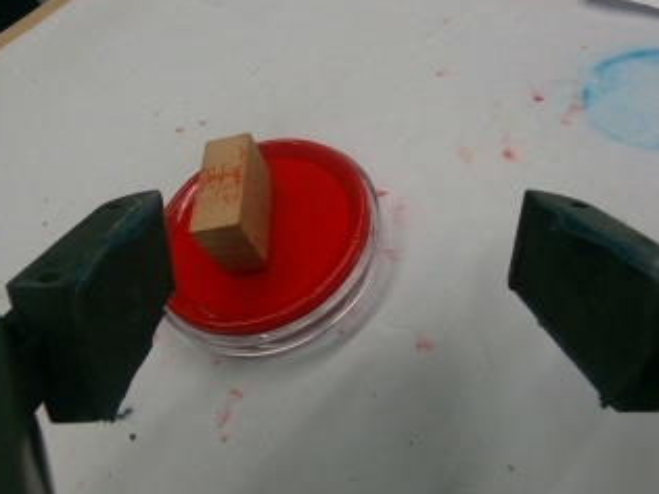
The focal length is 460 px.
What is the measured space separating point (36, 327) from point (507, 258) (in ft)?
0.394

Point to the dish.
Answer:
(314,218)

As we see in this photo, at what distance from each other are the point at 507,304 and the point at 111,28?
1.001 ft

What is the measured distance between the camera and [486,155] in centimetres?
16.0

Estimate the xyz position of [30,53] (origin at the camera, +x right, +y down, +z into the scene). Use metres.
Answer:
(-0.211, -0.136, 0.312)

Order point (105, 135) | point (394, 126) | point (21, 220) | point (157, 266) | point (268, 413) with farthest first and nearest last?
point (105, 135), point (21, 220), point (394, 126), point (268, 413), point (157, 266)

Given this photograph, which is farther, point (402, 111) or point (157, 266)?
point (402, 111)

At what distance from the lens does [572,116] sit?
16.0 cm

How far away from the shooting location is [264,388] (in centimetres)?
13.2

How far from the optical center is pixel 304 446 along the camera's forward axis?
0.121m

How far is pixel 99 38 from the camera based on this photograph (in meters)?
0.295

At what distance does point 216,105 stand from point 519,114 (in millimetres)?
136

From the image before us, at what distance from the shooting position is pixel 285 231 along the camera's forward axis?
0.479 feet

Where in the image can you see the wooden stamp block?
(233,201)

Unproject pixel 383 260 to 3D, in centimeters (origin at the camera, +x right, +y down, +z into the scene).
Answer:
(1.7, 0.4, 14.7)

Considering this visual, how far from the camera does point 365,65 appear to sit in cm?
20.5

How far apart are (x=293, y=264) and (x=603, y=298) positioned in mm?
83

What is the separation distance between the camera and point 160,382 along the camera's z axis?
0.142 meters

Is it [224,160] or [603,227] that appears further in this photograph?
[224,160]
